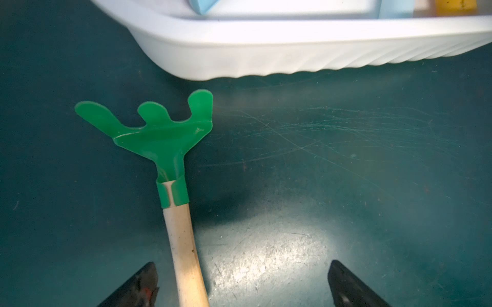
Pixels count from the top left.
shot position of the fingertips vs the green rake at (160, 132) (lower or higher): lower
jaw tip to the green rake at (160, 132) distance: 98 millimeters
